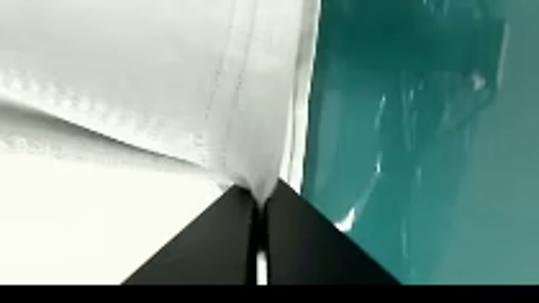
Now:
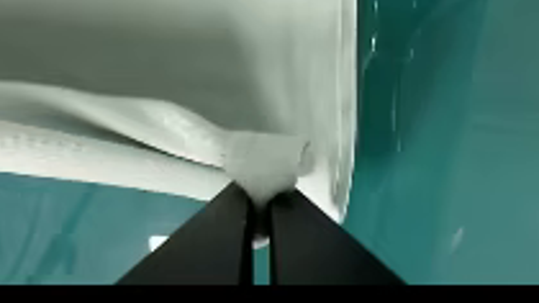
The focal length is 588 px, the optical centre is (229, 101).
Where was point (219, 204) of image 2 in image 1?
on the gripper
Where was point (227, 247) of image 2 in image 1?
on the gripper
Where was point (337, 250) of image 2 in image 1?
on the gripper
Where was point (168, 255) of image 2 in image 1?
on the gripper
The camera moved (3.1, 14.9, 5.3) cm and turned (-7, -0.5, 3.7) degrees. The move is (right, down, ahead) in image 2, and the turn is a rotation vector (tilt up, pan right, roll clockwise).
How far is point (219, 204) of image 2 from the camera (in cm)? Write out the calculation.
In image 1: it moves with the camera, so can't triangulate
Depth ≈ 14.2 cm
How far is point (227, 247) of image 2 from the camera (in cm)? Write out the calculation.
In image 1: it moves with the camera, so can't triangulate
Depth ≈ 11.7 cm
